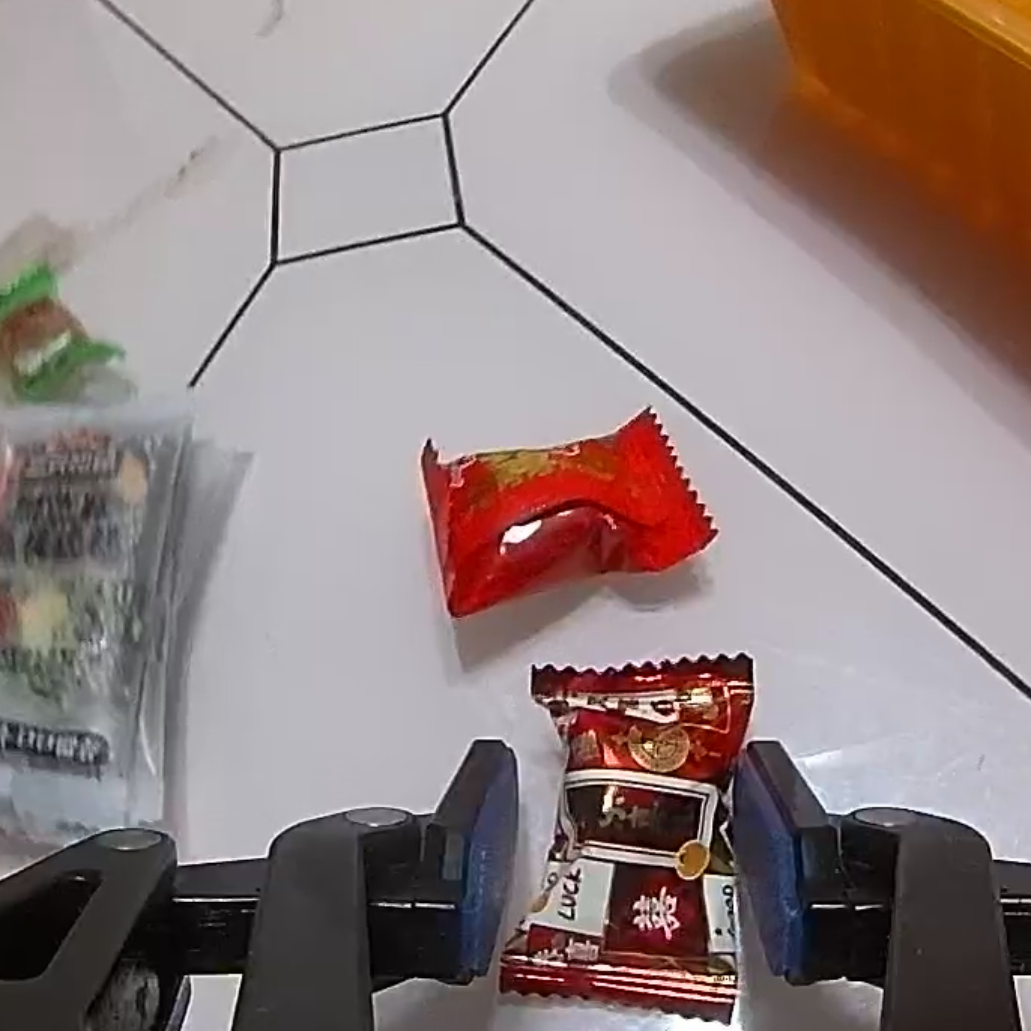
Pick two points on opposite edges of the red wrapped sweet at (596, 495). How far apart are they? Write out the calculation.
Physical size ≈ 4.5 cm
Endpoints: (431, 534), (685, 474)
Apparent size = √((685 - 431)² + (534 - 474)²) = 261 px
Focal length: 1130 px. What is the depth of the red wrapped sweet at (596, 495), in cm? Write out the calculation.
Distance = focal length × physical size / apparent size = 1130 × 4.5 / 261 = 19.5 cm
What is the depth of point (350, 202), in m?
0.261
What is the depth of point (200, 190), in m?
0.269
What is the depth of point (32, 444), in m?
0.193
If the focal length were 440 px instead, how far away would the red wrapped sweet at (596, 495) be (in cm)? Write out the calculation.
Distance = focal length × physical size / apparent size = 440 × 4.5 / 261 = 7.6 cm
